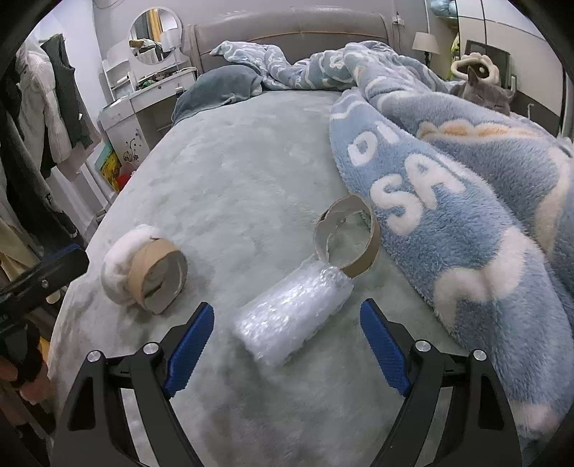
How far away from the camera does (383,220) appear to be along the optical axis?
0.144 m

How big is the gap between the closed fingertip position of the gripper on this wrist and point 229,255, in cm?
6.9

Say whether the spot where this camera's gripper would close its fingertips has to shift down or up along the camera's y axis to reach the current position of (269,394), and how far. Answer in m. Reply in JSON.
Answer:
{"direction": "down", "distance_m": 0.046}

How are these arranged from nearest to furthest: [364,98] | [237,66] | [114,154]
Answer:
[364,98] < [237,66] < [114,154]

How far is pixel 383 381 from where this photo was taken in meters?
0.094

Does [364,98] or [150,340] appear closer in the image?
[150,340]

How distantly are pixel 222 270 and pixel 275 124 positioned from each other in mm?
341

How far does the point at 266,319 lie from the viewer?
4.06 inches

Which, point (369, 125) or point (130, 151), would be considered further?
point (130, 151)

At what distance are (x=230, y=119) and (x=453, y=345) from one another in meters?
0.599

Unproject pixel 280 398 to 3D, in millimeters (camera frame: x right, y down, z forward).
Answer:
(-3, 83, 97)

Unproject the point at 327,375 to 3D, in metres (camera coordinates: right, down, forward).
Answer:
(0.022, 0.072, 0.103)

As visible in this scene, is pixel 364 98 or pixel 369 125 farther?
pixel 364 98

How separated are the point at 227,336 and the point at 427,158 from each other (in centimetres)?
18.4

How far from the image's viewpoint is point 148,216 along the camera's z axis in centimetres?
23.9

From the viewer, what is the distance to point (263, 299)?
0.374ft

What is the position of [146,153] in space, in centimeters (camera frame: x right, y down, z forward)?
(-102.1, -65.2, 128.4)

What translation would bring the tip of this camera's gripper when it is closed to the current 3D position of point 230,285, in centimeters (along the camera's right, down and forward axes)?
(-4.1, -0.6, 2.3)

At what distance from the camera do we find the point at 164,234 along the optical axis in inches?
8.16

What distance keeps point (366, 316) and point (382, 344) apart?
0.074 ft

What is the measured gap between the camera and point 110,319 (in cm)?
14.0

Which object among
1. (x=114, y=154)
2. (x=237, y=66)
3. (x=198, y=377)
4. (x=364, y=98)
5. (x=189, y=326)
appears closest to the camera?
(x=189, y=326)

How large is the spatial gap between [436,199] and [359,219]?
0.231 feet

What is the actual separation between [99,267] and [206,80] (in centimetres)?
88.5

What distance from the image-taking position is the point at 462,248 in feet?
0.299

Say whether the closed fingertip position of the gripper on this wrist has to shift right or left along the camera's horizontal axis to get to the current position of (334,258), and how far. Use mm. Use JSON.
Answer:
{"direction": "right", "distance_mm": 33}

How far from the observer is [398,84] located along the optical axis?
239mm
